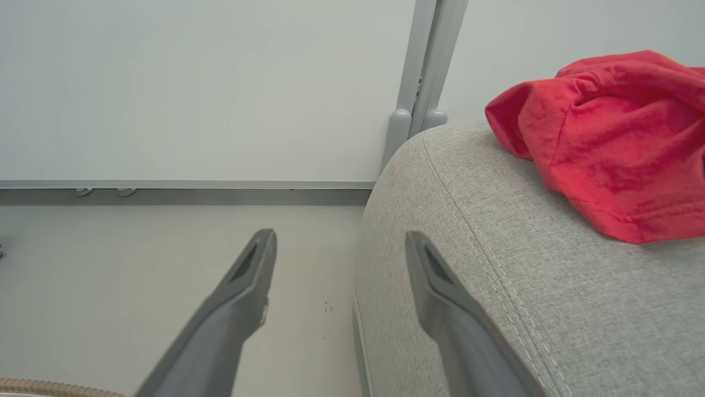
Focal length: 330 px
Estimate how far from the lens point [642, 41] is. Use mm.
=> 570 mm
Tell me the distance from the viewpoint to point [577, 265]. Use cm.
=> 17.8 cm
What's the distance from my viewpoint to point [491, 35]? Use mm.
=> 535 mm
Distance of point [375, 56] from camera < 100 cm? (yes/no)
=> Yes
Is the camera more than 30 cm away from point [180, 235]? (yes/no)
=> Yes
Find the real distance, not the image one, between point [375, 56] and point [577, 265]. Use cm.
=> 44.4 cm
